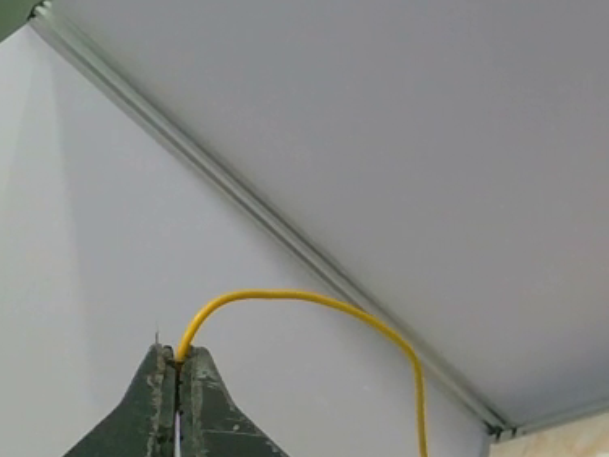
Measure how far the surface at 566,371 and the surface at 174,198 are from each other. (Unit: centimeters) 61.8 cm
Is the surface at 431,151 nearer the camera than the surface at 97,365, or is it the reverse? the surface at 97,365
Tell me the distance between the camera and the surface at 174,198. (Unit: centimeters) 100.3 cm
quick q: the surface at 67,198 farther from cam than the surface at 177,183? no
